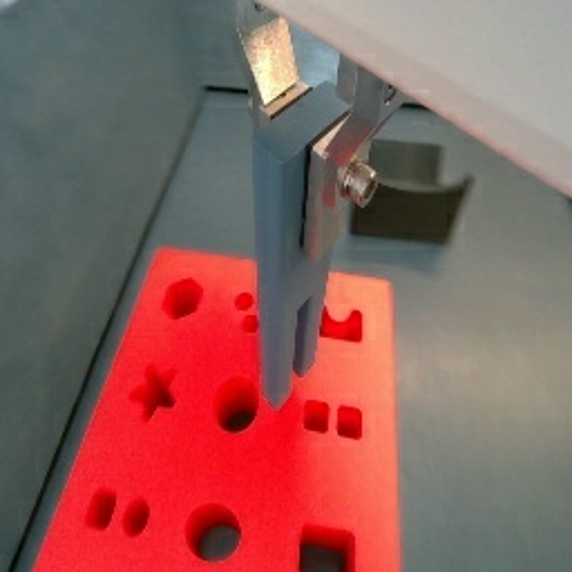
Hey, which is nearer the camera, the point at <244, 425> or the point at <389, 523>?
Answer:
the point at <389, 523>
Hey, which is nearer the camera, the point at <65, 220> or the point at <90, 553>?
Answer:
the point at <90, 553>
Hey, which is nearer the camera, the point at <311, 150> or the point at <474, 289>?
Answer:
the point at <311, 150>
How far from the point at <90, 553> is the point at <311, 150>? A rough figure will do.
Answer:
approx. 24 cm
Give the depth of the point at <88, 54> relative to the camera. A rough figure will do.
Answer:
approx. 36 cm
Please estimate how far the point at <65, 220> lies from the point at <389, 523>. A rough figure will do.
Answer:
approx. 35 cm
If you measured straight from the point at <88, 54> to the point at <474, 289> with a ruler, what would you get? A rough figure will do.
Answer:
approx. 46 cm
